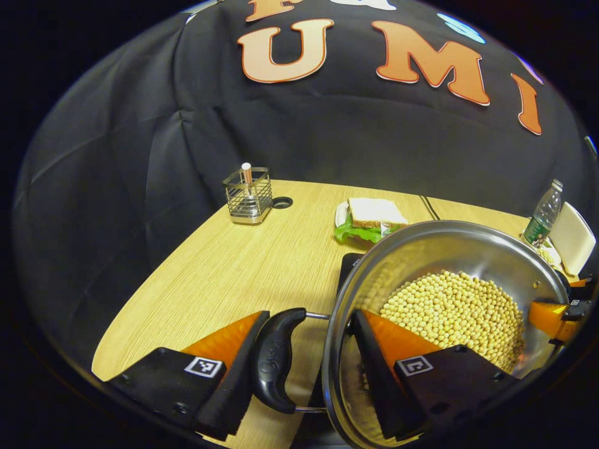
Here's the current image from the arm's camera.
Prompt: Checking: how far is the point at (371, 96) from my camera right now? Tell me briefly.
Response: It's roughly 37.1 cm from the lens.

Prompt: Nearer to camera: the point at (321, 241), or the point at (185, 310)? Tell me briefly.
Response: The nearer one is the point at (185, 310).

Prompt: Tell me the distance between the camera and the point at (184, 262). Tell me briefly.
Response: The depth is 32.2 cm.

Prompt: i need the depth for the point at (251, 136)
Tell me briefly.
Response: 56.3 cm or so.

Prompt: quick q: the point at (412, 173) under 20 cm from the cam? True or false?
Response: False

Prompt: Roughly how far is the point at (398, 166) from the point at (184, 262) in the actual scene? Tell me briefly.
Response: About 57.9 cm.

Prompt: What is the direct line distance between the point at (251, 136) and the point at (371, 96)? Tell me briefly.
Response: The distance is about 38.0 cm.

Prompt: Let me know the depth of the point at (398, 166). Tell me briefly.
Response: The point at (398, 166) sits about 48.6 cm away.

